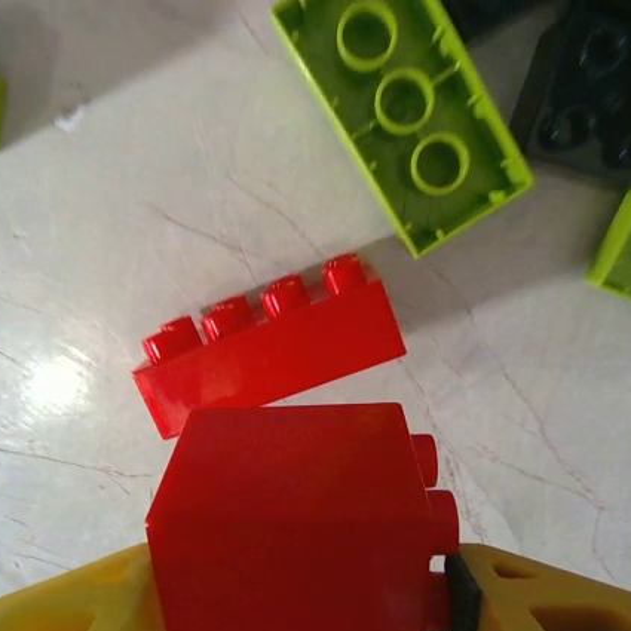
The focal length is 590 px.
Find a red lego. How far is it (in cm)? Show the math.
Position in the image: (296, 526)
Opposite edges: (150, 546), (458, 539)
Span in the image = √((458 − 150)² + (546 − 539)²) = 308 px
Physical span ≈ 4.3 cm
Distance = focal length × physical span / span in the image = 590 × 4.3 / 308 = 8.2 cm
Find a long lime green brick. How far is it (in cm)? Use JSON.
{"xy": [388, 66], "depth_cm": 13.0}
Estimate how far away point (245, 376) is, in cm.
13.9
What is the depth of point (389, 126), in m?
0.130
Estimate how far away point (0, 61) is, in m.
0.150
